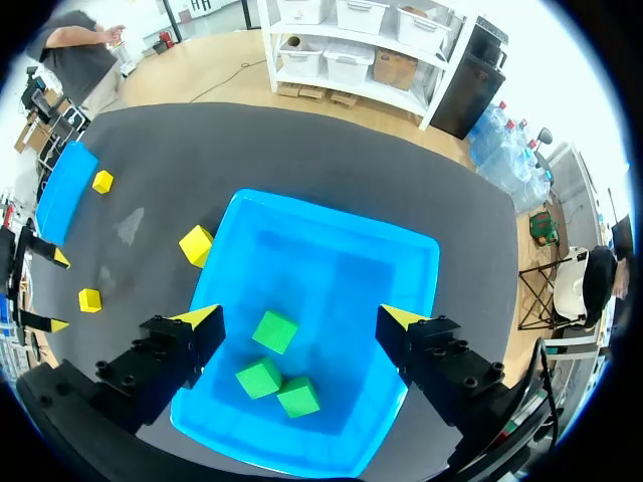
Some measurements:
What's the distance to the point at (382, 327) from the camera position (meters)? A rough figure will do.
0.10 meters
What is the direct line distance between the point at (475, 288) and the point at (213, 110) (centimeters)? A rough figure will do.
48 centimeters
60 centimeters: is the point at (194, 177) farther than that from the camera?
no
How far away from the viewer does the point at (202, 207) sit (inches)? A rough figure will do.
9 inches
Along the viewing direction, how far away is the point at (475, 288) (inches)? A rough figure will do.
8 inches
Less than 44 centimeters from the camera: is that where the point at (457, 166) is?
yes
